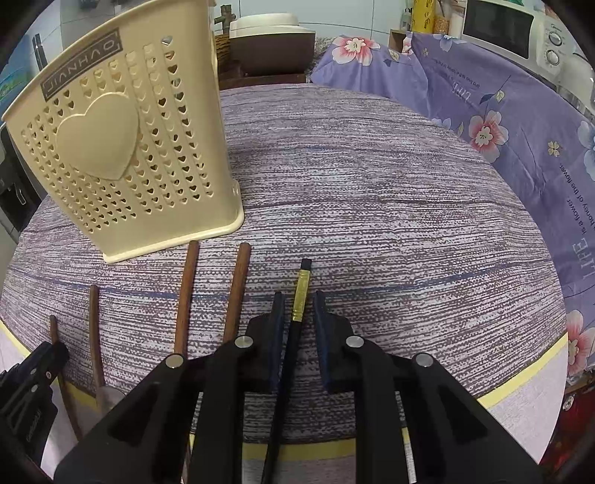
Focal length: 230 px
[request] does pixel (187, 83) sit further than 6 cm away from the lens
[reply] Yes
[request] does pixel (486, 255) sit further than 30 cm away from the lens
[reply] No
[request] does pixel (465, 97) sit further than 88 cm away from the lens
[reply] No
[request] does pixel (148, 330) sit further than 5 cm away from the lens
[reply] Yes
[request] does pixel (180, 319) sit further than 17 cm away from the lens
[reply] No
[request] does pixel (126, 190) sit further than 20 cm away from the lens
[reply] No
